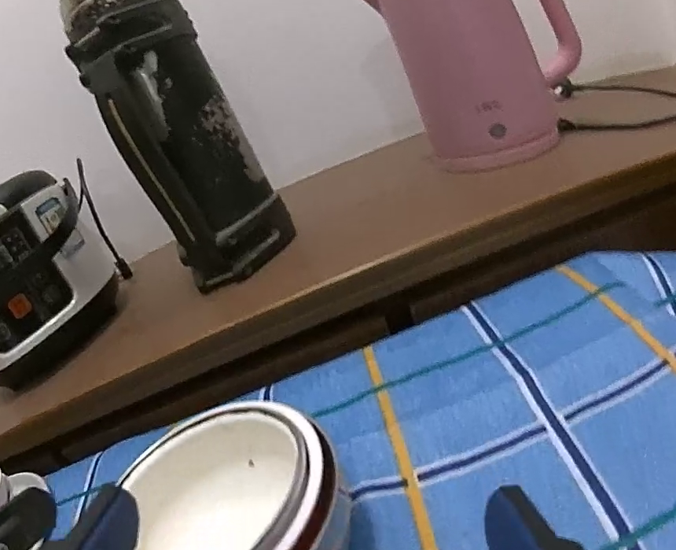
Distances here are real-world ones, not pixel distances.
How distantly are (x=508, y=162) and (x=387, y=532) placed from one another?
14.06 inches

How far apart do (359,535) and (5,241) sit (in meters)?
0.426

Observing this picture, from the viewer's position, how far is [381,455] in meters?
0.242

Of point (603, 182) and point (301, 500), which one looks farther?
point (603, 182)

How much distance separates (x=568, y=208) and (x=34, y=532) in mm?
394

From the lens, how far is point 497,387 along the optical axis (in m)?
0.256

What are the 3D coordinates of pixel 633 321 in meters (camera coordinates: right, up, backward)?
(0.180, -0.020, -0.252)

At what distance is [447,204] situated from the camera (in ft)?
1.321

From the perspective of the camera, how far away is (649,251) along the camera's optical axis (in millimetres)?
372

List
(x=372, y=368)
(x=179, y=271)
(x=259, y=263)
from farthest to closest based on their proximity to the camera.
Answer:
(x=179, y=271) → (x=259, y=263) → (x=372, y=368)

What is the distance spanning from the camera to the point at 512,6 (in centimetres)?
40.5

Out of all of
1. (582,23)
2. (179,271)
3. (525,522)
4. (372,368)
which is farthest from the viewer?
(582,23)

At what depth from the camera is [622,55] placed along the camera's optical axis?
0.680 meters

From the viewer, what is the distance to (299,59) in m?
0.657

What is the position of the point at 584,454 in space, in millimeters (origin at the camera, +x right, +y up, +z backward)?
(119, -80, -196)

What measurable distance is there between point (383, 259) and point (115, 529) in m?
0.286

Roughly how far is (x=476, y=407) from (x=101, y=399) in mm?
303

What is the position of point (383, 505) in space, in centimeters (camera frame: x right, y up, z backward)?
(2.4, -11.1, -21.4)

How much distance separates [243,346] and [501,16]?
1.271 ft

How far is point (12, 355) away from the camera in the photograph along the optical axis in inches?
16.15

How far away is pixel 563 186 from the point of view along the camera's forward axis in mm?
352

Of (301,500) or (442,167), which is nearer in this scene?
(301,500)
